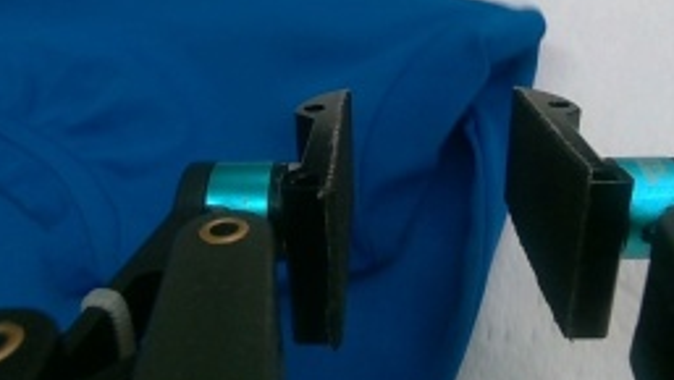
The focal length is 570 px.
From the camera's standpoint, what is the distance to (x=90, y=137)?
196 millimetres

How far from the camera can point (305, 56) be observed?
7.43 inches

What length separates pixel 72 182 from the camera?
185 millimetres

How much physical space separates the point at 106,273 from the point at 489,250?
0.103 meters

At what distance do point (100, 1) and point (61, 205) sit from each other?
95 millimetres

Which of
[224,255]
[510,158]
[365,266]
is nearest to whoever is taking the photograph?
[224,255]

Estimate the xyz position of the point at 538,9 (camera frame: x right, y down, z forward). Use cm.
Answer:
(7.0, -6.3, 18.9)

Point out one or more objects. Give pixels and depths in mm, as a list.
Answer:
- shirt (82,64): 212 mm

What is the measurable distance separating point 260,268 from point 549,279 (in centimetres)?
5.1

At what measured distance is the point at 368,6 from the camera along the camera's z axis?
193 millimetres

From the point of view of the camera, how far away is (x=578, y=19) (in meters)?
0.183

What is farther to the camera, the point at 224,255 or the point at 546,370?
the point at 546,370

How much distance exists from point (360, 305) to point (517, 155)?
6.0cm

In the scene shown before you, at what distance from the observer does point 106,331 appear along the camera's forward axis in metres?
0.067

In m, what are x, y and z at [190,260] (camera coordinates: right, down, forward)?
(-0.017, 0.008, 0.067)

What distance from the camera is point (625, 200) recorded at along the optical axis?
0.075 meters

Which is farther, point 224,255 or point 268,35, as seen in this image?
point 268,35

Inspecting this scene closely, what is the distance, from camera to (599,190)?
0.075 metres
